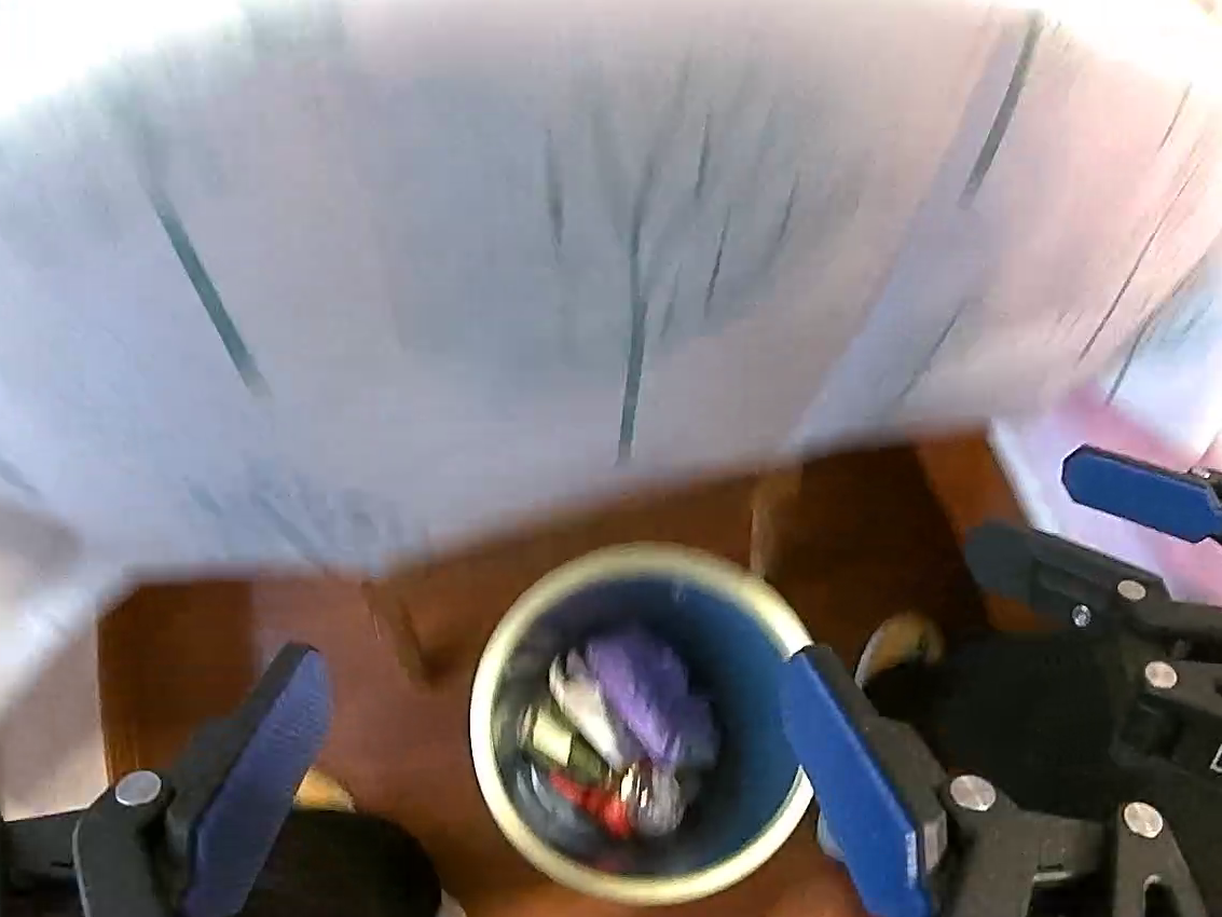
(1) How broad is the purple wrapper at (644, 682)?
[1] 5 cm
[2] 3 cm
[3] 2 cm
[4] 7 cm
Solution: 4
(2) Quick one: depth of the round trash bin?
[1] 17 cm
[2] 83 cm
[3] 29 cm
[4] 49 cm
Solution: 4
